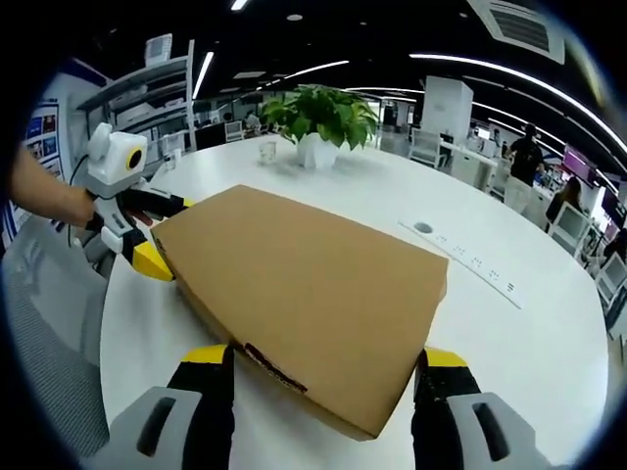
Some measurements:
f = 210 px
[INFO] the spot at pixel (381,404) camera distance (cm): 7
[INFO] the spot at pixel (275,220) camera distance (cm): 20
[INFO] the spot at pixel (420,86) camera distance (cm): 380
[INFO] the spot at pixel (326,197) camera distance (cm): 48
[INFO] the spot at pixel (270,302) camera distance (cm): 12
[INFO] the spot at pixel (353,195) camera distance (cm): 49
